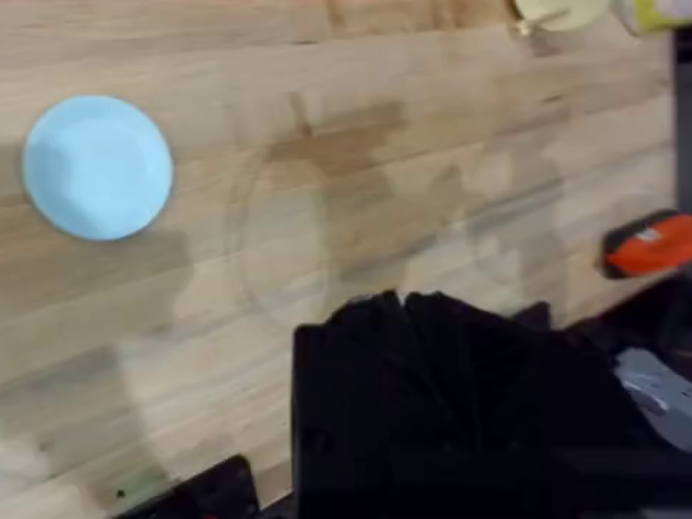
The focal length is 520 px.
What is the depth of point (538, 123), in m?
0.71
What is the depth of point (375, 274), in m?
0.59
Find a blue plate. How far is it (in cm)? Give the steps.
Location: (98, 163)
Endpoints: (23, 168), (172, 168)
Apparent size = 172 − 23 = 149 px
Real size ≈ 11.5 cm
Depth = focal length × real size ÷ apparent size = 520 × 11.5 ÷ 149 = 40.1 cm
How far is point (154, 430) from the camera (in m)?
0.47
